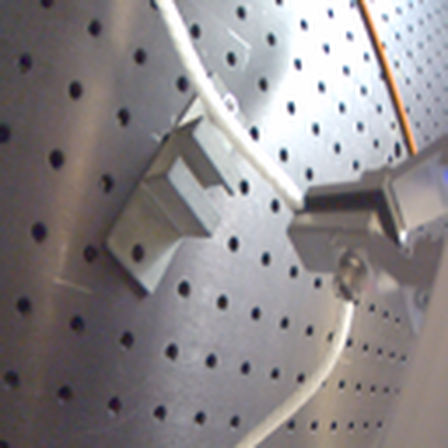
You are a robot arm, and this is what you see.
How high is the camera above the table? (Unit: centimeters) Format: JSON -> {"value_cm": 15.9}
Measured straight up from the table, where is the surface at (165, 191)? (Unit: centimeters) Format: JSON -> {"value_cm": 1.8}
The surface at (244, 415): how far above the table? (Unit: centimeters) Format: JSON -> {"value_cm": 0.0}
